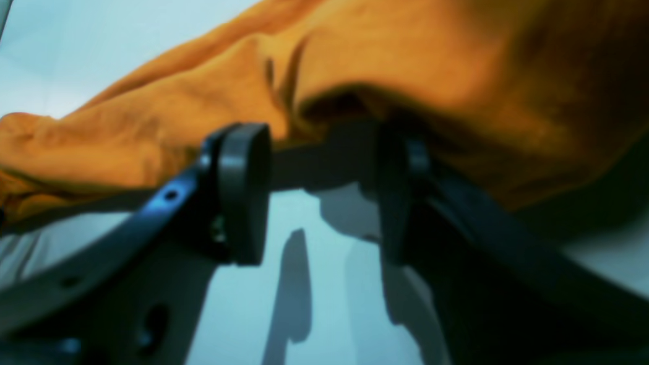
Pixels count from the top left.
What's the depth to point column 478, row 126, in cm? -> It's 9.1 centimeters away.
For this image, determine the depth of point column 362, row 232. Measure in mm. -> Approximately 154 millimeters.
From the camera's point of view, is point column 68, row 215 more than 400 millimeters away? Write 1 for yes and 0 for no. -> 0
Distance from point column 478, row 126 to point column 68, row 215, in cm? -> It comes to 30.9 centimeters.
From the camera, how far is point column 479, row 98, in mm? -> Estimated at 90 millimeters.
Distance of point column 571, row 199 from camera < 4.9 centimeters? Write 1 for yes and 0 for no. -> 0
